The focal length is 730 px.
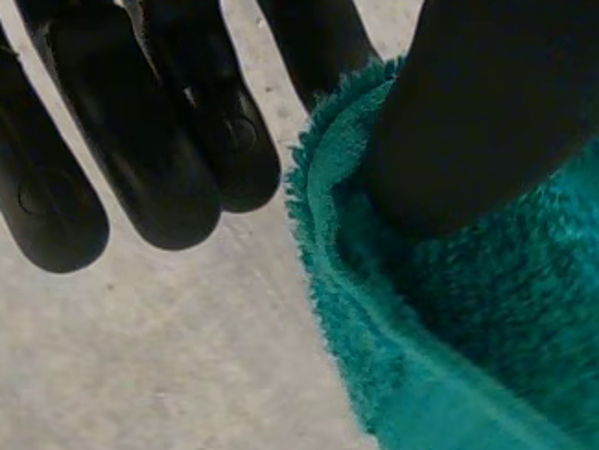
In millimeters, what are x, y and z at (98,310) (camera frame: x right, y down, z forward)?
(-188, 80, 667)

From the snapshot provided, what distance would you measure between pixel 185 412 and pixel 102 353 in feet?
0.318

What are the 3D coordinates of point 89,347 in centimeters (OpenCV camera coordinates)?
(-19.6, 11.4, 66.0)

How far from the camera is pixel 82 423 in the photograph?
2.129ft

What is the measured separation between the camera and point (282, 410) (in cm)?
71.1

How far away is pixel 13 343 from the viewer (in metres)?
0.639

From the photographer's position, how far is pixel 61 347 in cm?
65.2

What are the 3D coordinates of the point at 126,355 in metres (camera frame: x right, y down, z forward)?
(-0.163, 0.122, 0.669)

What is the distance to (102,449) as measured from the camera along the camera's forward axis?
65.2 centimetres

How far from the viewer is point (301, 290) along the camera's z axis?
0.733m

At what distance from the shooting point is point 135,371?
67.0 centimetres

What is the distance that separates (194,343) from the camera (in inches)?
27.21

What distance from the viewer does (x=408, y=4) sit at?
81.5cm
